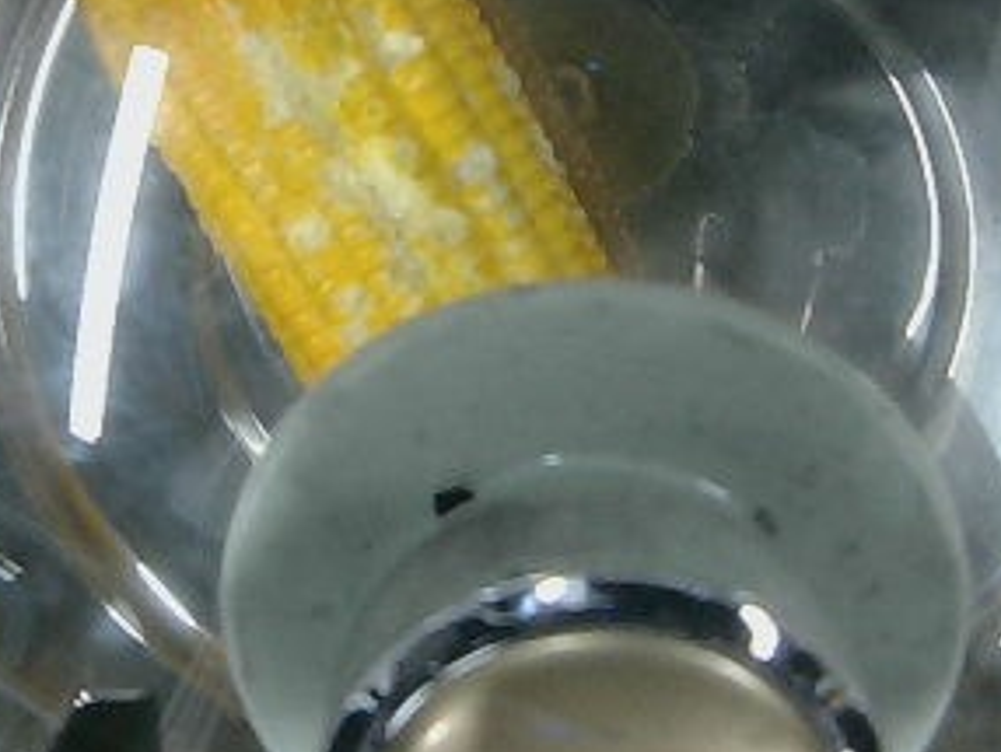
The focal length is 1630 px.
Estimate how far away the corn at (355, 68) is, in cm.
22.5
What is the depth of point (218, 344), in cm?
27.5
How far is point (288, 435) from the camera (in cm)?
15.4
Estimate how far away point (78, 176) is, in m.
0.260
